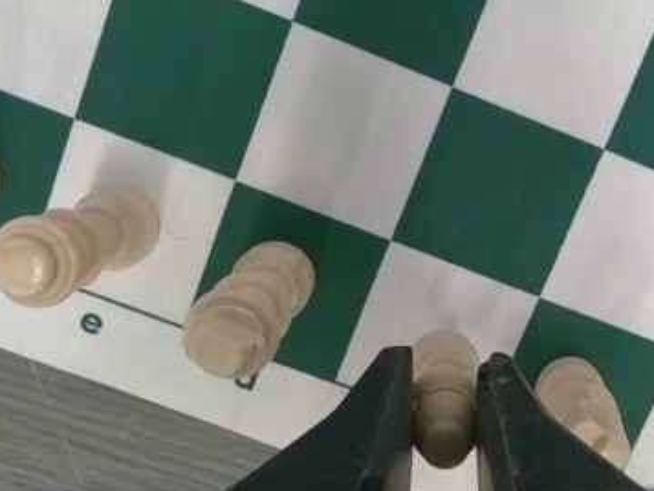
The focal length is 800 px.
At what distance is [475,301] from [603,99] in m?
0.054

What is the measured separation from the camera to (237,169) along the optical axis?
182mm

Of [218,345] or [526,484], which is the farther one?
[218,345]

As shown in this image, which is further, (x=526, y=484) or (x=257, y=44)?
(x=257, y=44)

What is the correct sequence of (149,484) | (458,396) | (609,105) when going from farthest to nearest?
(149,484) > (609,105) > (458,396)

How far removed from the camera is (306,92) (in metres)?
0.178

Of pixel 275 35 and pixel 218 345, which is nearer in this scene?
pixel 218 345

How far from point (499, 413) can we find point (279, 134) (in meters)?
0.095

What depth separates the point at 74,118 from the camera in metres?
0.185

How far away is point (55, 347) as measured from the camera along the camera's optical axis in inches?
7.67

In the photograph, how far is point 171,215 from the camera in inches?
7.33

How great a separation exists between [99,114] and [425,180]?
73 millimetres

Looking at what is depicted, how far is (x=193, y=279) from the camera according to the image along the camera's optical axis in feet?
0.618

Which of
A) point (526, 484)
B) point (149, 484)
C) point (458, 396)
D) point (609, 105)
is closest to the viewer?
point (526, 484)

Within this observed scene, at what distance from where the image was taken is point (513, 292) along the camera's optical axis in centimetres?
18.0

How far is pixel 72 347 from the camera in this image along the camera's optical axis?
19.4 centimetres

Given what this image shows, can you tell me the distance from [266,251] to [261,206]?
12 mm

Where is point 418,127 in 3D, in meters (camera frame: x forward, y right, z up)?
(0.176, 0.021, 0.026)

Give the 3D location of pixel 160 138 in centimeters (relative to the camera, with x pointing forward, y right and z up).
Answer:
(18.3, -3.5, 2.3)

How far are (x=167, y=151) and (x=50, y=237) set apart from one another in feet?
0.152

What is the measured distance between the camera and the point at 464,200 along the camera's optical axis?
0.178 m

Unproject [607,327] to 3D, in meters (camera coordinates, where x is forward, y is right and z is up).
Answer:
(0.179, 0.066, -0.019)

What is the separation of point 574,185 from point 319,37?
0.213 feet
